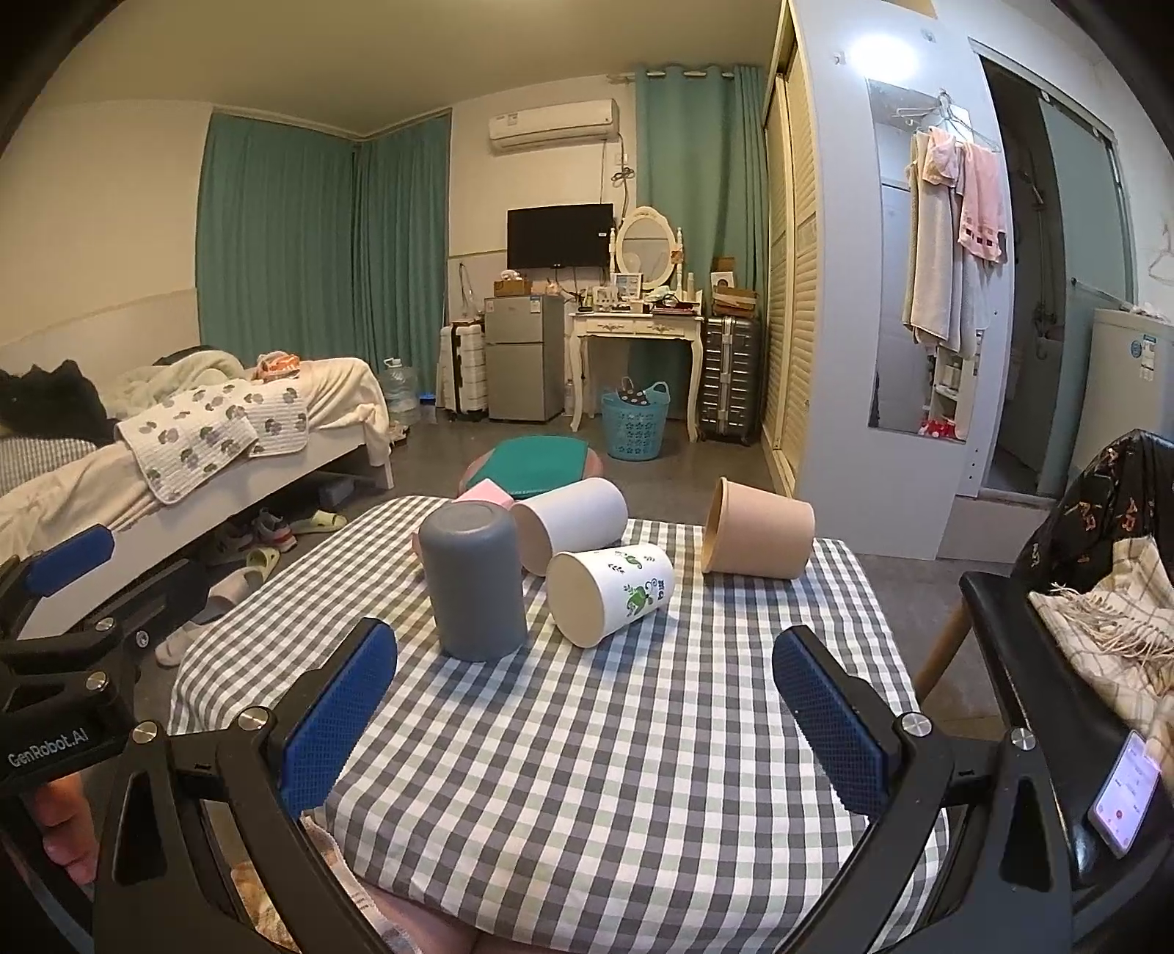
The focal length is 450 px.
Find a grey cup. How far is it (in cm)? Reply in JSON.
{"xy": [470, 558], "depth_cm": 27.4}
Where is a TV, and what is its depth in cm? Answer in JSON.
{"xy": [548, 236], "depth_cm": 263.7}
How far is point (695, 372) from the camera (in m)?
2.347
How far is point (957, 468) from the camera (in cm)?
113.5
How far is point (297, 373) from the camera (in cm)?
136.5
